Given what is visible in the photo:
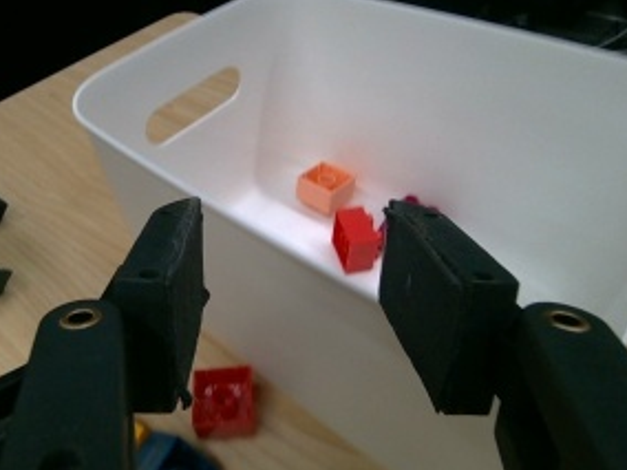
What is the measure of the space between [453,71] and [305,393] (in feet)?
0.642

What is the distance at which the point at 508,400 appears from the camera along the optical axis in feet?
0.251

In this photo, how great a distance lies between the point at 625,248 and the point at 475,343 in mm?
235

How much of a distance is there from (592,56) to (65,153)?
0.412 metres

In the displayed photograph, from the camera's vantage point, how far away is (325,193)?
0.347 metres

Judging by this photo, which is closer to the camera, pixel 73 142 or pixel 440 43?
pixel 440 43

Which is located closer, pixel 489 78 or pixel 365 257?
pixel 489 78

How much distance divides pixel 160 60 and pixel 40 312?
0.189m

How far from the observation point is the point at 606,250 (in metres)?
0.281

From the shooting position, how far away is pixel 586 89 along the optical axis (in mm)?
249

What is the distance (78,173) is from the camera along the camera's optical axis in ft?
1.342

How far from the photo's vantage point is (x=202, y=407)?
0.826 ft

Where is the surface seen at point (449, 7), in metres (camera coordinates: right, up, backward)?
(0.487, 0.828, -1.789)

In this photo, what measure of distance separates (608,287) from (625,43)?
1.948 meters

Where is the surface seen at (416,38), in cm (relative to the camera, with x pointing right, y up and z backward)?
(5.8, 11.4, -28.3)

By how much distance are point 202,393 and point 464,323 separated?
8.26 inches

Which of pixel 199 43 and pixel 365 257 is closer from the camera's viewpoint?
pixel 199 43

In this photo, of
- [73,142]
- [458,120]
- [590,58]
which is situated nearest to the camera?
[590,58]

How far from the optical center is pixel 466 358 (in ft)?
0.262

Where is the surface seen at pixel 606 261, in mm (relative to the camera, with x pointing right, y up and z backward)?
(159, -14, -284)

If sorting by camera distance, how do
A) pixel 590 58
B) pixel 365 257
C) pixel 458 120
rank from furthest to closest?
1. pixel 365 257
2. pixel 458 120
3. pixel 590 58

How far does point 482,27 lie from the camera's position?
0.260m

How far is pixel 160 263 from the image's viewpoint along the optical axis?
0.250 feet
